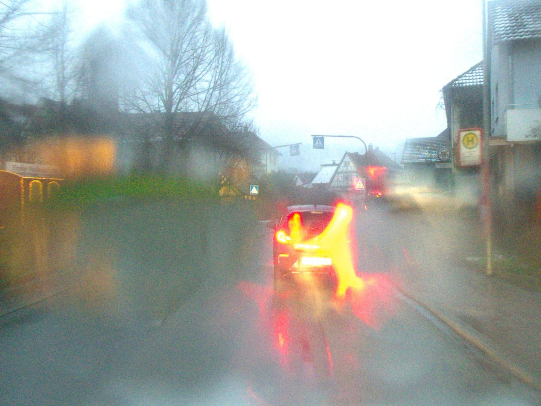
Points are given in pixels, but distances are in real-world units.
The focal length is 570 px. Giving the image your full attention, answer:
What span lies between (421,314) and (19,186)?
15256 mm

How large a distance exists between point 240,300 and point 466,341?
3.67 m

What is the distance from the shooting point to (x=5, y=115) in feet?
40.2

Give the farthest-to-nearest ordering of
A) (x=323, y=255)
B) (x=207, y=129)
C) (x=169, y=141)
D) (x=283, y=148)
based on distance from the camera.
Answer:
(x=283, y=148), (x=207, y=129), (x=169, y=141), (x=323, y=255)

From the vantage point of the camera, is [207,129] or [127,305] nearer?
[127,305]

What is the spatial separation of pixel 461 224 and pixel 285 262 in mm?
16318

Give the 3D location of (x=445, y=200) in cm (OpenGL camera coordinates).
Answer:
(764, 11, -2446)

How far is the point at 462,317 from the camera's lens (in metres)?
7.63

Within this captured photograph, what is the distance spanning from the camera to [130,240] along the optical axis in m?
16.6

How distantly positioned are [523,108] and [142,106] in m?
15.8

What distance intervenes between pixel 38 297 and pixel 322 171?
1285 inches

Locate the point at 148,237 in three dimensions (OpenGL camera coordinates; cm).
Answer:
(-396, -105, -1869)

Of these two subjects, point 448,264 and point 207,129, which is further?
point 207,129

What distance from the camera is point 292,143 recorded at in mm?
48499

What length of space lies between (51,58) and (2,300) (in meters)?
8.13

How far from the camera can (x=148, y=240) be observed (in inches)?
755

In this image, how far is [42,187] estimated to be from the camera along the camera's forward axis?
1968cm

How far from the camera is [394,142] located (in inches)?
1585

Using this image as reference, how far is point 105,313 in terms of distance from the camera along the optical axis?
26.0 feet

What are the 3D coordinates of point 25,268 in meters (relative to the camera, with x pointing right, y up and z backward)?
(-4.34, -1.10, -10.28)

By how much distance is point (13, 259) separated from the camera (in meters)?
9.75

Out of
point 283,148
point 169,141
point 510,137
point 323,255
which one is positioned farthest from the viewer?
point 283,148

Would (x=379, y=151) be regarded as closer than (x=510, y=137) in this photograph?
No
